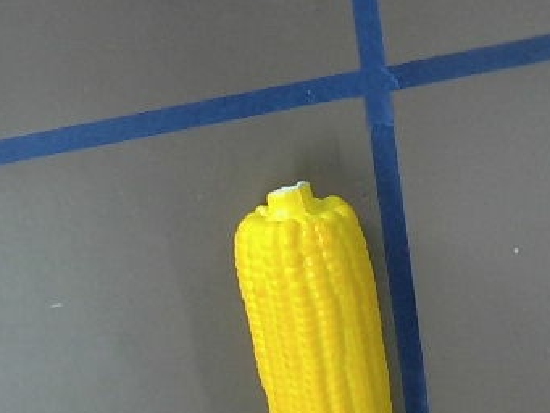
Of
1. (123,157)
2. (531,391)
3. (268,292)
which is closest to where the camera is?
(268,292)

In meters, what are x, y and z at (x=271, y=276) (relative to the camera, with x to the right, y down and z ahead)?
(-0.001, 0.026, 0.275)

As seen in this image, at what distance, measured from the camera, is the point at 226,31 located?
299 mm

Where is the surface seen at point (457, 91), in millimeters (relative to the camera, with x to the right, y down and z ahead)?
(72, -46, 309)

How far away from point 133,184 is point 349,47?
0.336ft

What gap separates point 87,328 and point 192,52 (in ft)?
0.409

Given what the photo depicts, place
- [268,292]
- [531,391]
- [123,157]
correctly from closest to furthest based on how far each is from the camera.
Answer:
[268,292] < [123,157] < [531,391]

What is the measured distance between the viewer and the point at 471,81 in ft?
1.014

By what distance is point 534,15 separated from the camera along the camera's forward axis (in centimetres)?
30.6

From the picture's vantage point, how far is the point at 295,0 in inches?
11.75

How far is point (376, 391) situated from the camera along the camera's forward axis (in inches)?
11.45

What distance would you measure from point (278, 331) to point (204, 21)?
0.124m

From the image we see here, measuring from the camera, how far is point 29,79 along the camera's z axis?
0.296 m

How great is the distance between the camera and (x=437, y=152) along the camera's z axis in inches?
12.33

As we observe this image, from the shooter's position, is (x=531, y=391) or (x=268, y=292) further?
(x=531, y=391)

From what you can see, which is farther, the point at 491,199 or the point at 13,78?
the point at 491,199

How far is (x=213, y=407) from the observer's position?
0.327 meters

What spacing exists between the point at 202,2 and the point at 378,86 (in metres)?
0.077

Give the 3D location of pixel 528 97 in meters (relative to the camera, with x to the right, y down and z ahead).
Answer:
(0.100, -0.043, 0.312)

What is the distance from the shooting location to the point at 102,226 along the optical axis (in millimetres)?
309

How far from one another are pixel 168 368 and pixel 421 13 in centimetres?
18.0

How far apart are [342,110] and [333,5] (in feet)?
0.133

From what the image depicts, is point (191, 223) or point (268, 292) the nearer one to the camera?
point (268, 292)
